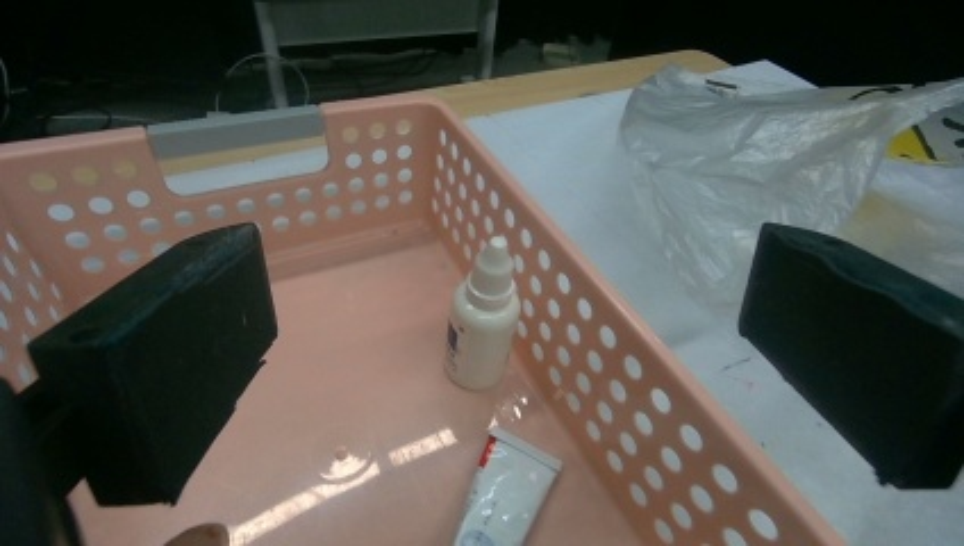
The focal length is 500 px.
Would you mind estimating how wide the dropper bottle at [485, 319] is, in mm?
I'd say 29 millimeters.

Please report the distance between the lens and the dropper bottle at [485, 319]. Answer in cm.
Maybe 20.8 centimeters.

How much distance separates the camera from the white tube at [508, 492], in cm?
About 19.9 centimeters from the camera.

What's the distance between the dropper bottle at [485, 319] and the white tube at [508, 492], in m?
Somewhere around 0.070 meters.

